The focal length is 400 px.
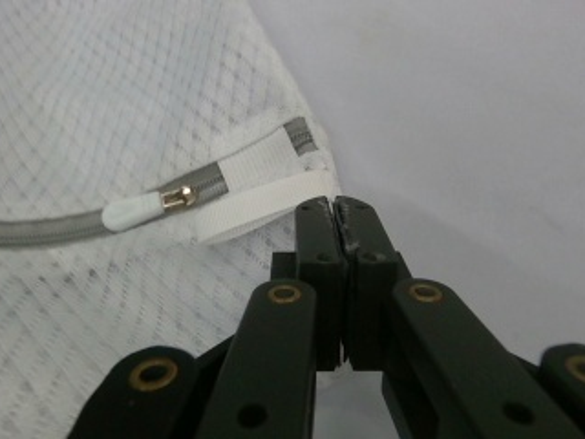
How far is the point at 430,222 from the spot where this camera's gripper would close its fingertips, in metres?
0.030

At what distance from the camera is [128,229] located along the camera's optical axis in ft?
0.416

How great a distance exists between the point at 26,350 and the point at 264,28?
0.140m

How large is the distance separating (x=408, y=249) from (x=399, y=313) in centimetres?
5.6

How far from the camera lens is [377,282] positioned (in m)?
0.074

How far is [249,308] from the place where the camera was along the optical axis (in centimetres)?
6.6

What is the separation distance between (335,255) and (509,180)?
0.075 meters

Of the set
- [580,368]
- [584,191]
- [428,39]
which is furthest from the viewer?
[428,39]

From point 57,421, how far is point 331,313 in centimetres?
7.5

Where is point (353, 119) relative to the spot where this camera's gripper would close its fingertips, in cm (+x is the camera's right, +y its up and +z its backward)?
(0.8, 4.1, -2.7)

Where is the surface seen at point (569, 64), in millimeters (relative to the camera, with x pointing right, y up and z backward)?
(95, 53, -130)

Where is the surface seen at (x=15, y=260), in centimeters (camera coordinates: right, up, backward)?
(-8.9, -1.3, -13.1)

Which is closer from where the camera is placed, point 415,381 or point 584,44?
point 415,381

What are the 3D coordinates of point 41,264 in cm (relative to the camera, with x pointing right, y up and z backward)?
(-7.9, -1.4, -12.8)

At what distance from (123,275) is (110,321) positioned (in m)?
0.014

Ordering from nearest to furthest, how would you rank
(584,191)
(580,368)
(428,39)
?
1. (580,368)
2. (584,191)
3. (428,39)

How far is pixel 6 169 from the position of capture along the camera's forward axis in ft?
0.509

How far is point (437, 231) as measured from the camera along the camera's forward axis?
0.388 ft

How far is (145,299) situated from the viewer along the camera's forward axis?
11.4cm

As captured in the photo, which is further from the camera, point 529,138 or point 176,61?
point 176,61

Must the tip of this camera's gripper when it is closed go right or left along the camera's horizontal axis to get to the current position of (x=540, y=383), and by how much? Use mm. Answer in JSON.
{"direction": "right", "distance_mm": 22}

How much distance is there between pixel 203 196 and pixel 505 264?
0.299ft

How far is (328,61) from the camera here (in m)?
0.150

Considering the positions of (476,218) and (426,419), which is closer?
(426,419)

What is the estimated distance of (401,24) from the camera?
0.494 ft

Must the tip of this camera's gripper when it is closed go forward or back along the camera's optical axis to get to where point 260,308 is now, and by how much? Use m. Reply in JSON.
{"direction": "back", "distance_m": 0.046}

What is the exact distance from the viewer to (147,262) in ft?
0.393
